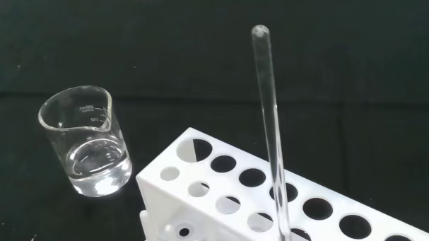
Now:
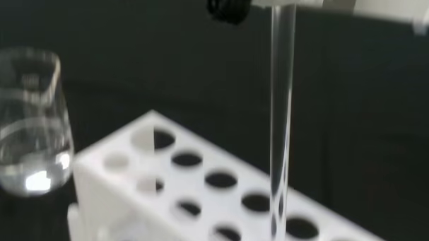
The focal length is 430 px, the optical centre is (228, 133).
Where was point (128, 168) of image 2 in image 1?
[179, 175]
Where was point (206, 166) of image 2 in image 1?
[239, 167]
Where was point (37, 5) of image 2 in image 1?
[68, 20]
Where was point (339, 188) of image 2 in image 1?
[354, 160]
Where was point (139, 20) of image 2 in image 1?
[160, 22]
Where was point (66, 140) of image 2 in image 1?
[123, 152]
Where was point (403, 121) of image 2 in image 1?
[410, 89]
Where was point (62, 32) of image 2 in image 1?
[96, 45]
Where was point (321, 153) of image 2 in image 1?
[336, 130]
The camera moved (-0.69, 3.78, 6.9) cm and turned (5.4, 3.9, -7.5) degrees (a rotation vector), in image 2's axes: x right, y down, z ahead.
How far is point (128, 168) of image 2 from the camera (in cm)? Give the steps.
In image 1: (179, 175)
Lens distortion: small
With the camera's turn undone = (179, 175) rotated by (-5.4, -3.9, 7.5) degrees = (140, 208)
Parallax in y = 208 - 168 = 40 px
Pixels from centre = 208 - 133 = 75 px
Depth = (focal length * move down - pixels from centre * move ahead) / parallax = (430 * 3.78 - 75 * 6.9) / 40 = (1625.4 - 517.5) / 40 = 1107.9 / 40 = 27.7 cm
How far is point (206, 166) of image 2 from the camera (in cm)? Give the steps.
In image 1: (239, 167)
Lens distortion: small
With the camera's turn undone = (239, 167) rotated by (-5.4, -3.9, 7.5) degrees = (202, 207)
Parallax in y = 207 - 166 = 41 px
Pixels from centre = 207 - 133 = 74 px
Depth = (focal length * move down - pixels from centre * move ahead) / parallax = (430 * 3.78 - 74 * 6.9) / 41 = (1625.4 - 510.6) / 41 = 1114.8 / 41 = 27.2 cm
